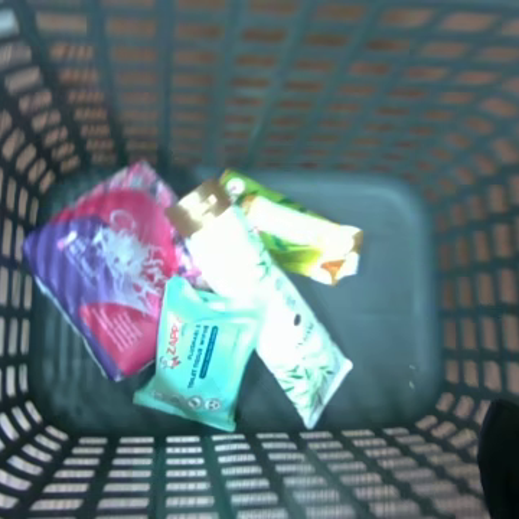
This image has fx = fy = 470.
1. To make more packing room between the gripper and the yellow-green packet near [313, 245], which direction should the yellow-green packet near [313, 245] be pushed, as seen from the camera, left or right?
right
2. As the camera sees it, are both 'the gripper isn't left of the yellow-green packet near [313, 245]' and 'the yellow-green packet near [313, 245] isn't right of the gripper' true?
no
